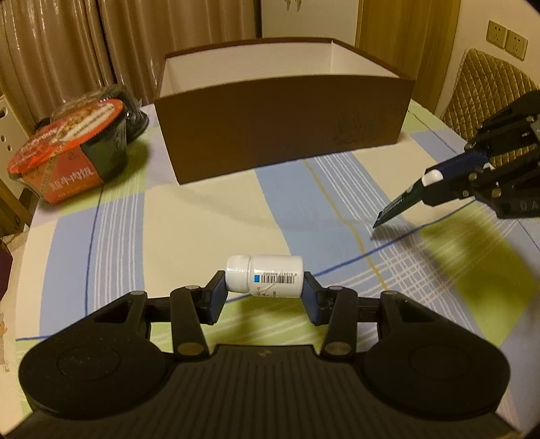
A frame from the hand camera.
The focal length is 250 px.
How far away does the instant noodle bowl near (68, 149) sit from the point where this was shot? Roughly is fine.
Approx. 0.22 m
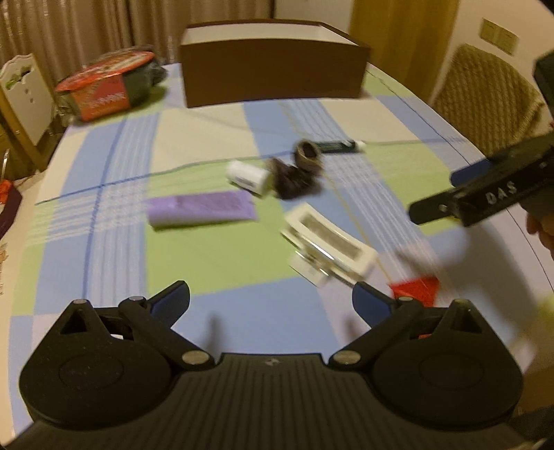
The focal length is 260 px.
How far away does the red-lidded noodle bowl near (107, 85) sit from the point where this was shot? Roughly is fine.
Approx. 0.33 m
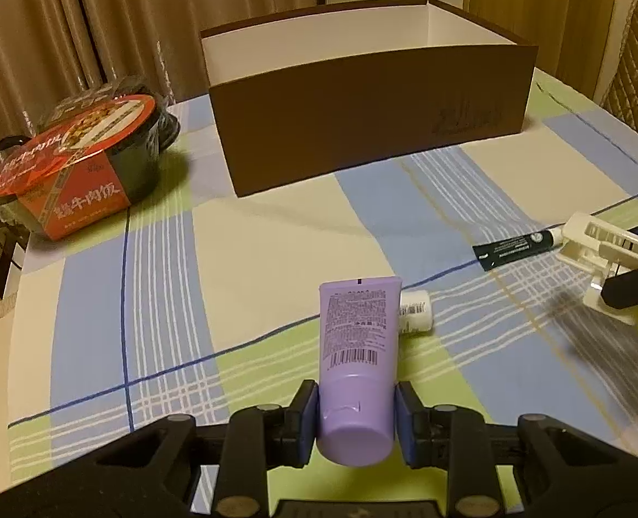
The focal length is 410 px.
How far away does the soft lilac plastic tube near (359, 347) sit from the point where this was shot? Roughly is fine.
Approx. 0.15 m
